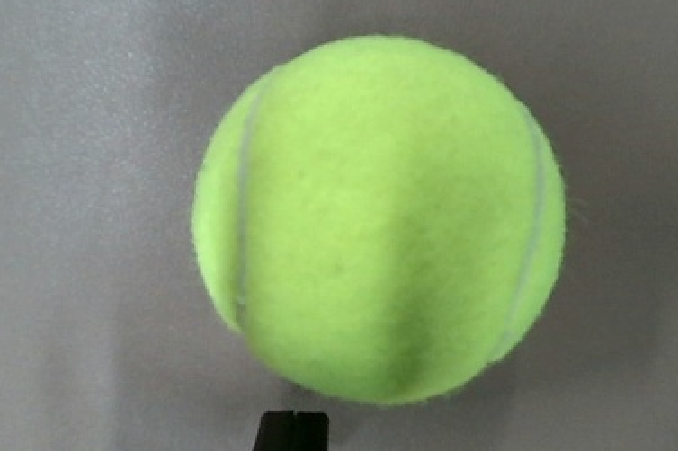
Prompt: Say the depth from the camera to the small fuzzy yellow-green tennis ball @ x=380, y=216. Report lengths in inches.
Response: I'd estimate 4.4 inches.

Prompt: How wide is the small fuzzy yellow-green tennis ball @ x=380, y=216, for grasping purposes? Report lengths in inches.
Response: 2.5 inches, roughly.

